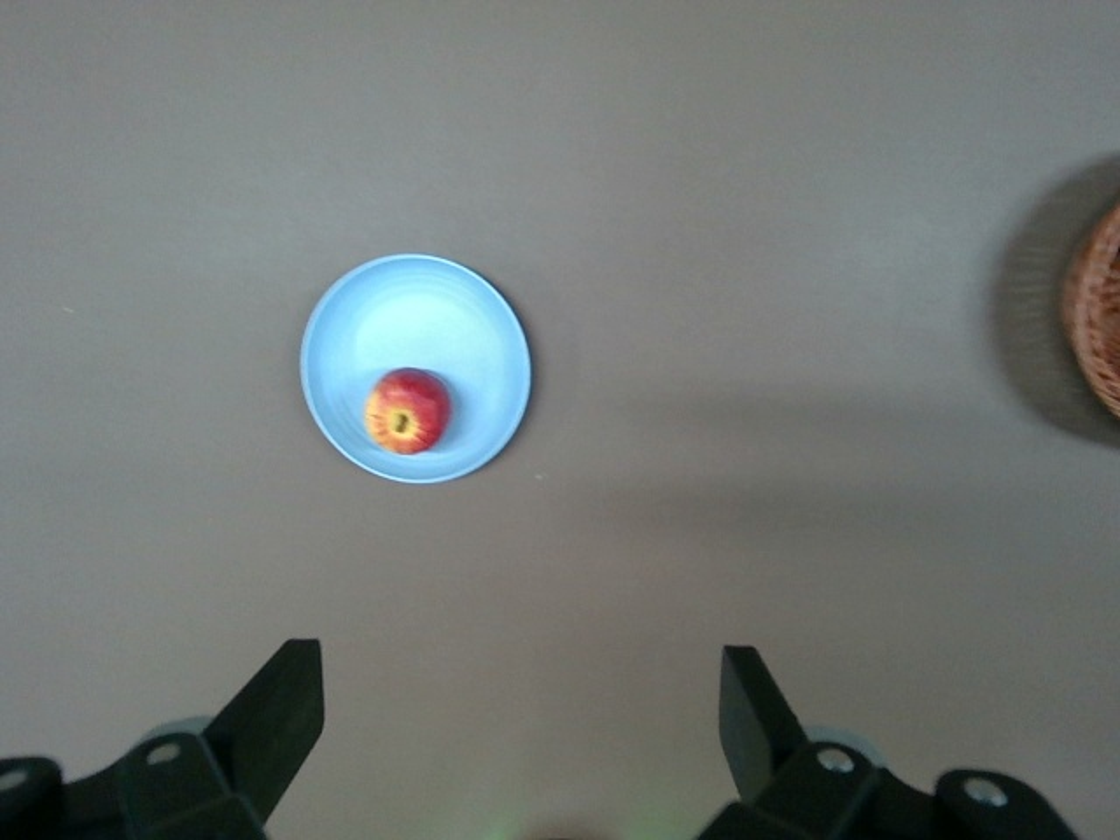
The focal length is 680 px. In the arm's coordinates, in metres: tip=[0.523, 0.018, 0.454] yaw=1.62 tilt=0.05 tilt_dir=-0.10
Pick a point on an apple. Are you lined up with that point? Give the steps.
Apple: pixel (410, 403)
Where the gripper would land: (558, 426)
Error right in the image ≈ -0.120 m
Error up in the image ≈ 0.030 m
Image right, in the arm's axes = (cos(yaw), sin(yaw)) = (cos(1.62), sin(1.62)) = (-0.049, 0.999)
Image up, in the arm's axes = (-sin(yaw), cos(yaw)) = (-0.999, -0.049)
Move = error right * image right + error up * image up = -0.120 * (-0.049, 0.999) + 0.030 * (-0.999, -0.049) = (-0.024, -0.121) m
Target = tip + move = (0.523, 0.018) + (-0.024, -0.121) = (0.499, -0.103) m
Length of the move = sqrt((-0.024)^2 + (-0.121)^2) = 0.123 m
Lined up (within 0.02 m)? 0.123 >= 0.02, so no
